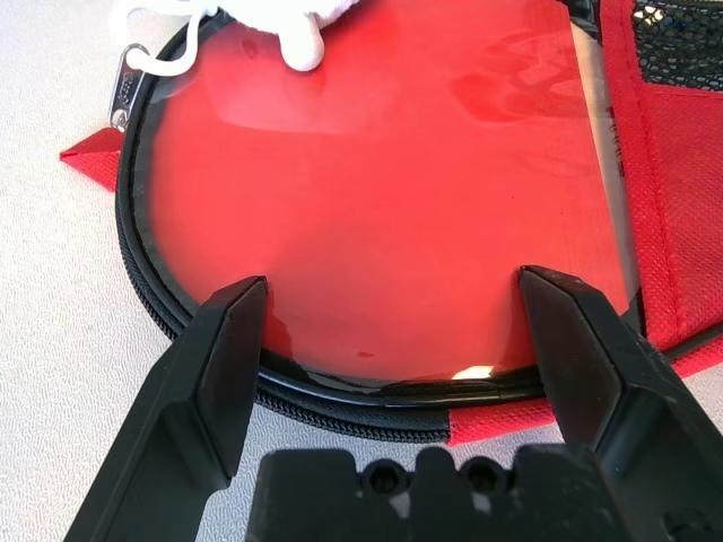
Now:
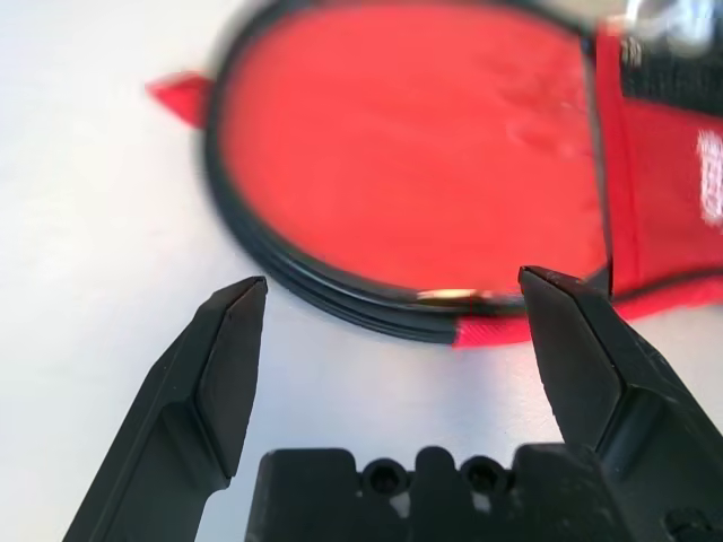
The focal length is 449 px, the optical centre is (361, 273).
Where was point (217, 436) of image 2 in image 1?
on the gripper
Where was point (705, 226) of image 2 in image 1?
out of view
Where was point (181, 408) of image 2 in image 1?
on the gripper
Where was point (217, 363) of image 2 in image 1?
on the gripper
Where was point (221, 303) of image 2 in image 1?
on the gripper
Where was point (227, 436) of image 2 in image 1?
on the gripper
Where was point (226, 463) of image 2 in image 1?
on the gripper
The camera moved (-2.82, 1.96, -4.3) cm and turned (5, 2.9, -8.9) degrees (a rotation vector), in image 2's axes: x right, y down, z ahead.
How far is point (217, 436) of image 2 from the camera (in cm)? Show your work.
Match in image 1: it moves with the camera, so can't triangulate
Estimated depth ~ 8.1 cm
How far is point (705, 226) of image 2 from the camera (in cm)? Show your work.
Match in image 1: out of view, so can't triangulate
Estimated depth ~ 17.4 cm
